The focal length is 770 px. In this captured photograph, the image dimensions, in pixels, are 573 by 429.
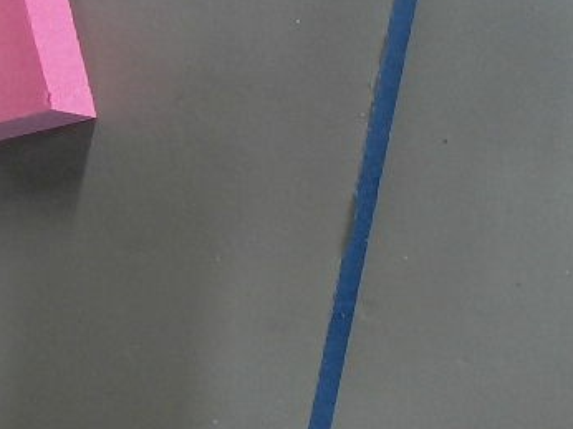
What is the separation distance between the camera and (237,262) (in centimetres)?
35.0

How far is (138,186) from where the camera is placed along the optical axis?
349 millimetres

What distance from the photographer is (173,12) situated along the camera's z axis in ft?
1.124

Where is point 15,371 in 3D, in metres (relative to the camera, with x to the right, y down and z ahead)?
(-0.127, 0.074, 0.357)

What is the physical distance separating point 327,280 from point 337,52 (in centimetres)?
10.3

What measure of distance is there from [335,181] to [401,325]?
72 mm

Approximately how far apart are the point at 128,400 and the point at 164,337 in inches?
1.35

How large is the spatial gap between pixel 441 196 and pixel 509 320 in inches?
2.50

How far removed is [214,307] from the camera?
35.2 centimetres

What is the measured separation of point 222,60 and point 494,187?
0.135 m

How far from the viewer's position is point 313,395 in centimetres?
35.4

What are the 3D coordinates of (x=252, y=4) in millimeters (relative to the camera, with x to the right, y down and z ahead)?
(-15, -95, 341)

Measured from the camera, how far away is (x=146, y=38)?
34.4 centimetres

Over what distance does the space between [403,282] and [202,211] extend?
0.316 ft

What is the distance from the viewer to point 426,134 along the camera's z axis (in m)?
0.343

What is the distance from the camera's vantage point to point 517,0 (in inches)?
13.30

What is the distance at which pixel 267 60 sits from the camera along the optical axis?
343 mm

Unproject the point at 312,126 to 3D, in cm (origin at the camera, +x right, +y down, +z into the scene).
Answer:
(1.2, -4.0, 34.5)
